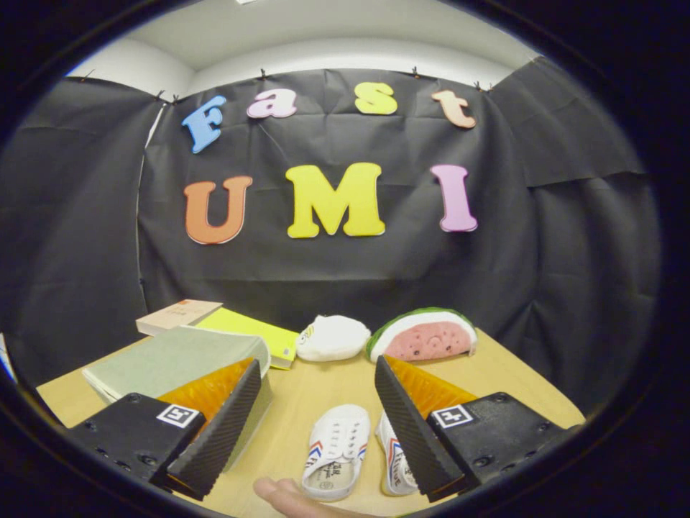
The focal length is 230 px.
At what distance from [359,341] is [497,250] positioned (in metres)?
0.698

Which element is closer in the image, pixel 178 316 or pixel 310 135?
pixel 178 316

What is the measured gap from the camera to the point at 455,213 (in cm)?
79.8

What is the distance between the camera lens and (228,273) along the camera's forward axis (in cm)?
80.8

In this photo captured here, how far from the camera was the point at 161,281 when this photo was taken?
0.793 meters

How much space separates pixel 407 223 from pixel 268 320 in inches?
26.16

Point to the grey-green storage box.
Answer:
(178, 360)

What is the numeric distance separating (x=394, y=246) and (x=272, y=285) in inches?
18.51

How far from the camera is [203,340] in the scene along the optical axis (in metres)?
0.307

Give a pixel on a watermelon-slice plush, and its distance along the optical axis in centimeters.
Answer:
(425, 334), 50.2 centimeters

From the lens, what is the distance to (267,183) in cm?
80.7

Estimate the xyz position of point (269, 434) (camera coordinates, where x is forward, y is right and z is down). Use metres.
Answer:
(0.251, -0.112, 0.326)

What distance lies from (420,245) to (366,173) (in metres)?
0.364

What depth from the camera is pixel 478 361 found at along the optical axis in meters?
0.473

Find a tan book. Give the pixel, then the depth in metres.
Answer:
(178, 315), 0.483 metres

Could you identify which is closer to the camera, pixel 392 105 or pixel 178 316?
pixel 178 316

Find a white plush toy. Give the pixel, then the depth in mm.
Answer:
[332, 338], 520 mm

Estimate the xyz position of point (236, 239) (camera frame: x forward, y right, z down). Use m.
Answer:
(0.808, -0.407, -0.089)

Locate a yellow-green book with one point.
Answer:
[250, 329]

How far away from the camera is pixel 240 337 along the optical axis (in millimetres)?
338

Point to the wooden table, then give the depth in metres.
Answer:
(315, 389), 0.412 metres

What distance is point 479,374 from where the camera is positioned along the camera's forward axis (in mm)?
413
